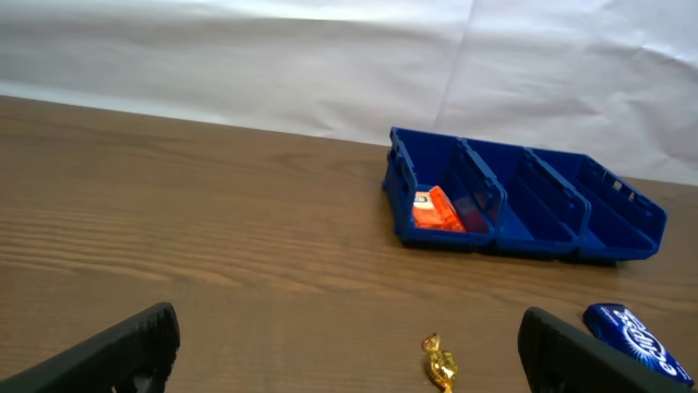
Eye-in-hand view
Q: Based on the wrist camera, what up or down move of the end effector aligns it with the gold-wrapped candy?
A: down: 16.0 cm
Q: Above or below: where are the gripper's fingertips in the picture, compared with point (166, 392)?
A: above
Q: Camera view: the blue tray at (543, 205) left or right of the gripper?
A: right
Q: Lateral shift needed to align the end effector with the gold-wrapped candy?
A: right: 6.9 cm
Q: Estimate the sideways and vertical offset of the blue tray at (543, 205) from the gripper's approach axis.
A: right: 22.9 cm, down: 12.9 cm
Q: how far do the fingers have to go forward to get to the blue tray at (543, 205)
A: 32.9 cm
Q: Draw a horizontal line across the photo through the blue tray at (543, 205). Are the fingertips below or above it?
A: below
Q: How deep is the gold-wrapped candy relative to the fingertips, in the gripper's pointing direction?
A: 11.3 cm
